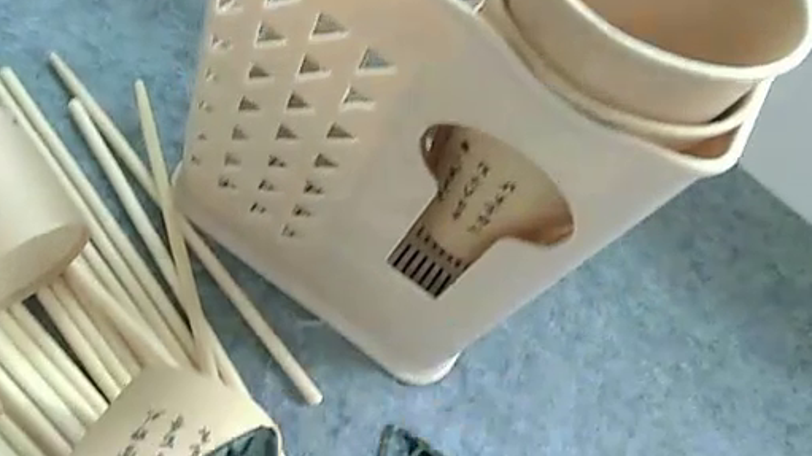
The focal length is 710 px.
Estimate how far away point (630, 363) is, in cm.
33.8
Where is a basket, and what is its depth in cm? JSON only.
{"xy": [336, 183], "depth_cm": 23.5}
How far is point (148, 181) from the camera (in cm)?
29.8
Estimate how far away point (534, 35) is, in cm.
16.2
